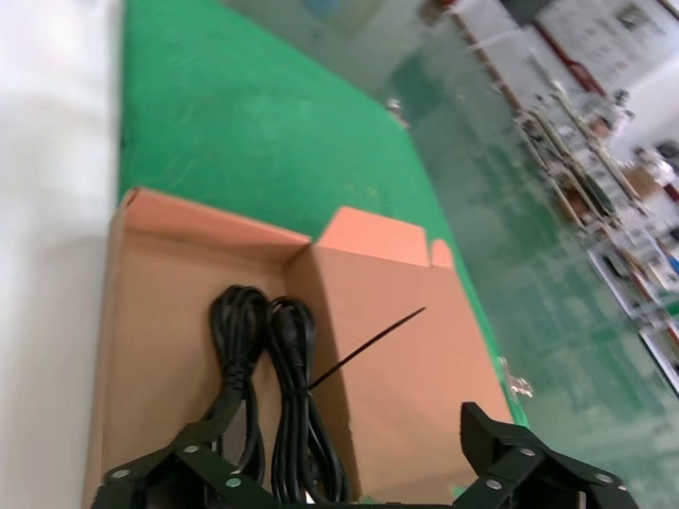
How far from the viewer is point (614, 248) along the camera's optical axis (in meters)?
4.293

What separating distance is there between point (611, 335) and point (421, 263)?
12.402 ft

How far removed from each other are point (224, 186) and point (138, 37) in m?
0.213

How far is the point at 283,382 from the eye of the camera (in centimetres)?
32.5

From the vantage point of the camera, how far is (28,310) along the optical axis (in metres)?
0.278

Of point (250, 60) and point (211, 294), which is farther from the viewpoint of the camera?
point (250, 60)

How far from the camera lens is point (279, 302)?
1.214ft

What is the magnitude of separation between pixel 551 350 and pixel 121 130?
2732mm

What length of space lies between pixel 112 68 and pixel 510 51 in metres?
6.326

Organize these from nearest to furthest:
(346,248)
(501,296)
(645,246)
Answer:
1. (346,248)
2. (501,296)
3. (645,246)

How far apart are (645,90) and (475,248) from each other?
368.7 cm

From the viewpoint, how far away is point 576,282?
3600 mm

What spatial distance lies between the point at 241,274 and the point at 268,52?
0.446 meters

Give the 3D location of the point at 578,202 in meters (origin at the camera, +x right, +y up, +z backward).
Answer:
(2.594, 0.596, -4.515)

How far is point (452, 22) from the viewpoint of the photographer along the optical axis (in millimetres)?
5817

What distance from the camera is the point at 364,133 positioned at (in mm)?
760

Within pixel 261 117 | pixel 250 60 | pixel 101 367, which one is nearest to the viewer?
pixel 101 367

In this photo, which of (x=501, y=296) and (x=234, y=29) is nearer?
(x=234, y=29)

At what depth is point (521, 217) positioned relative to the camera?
3601 millimetres

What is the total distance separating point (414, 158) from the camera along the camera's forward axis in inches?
33.36

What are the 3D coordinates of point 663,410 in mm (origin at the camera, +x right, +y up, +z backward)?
(2594, -1246, -3311)

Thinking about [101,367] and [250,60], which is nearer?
[101,367]

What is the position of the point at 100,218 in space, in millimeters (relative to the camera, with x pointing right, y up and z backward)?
(-203, 32, -347)
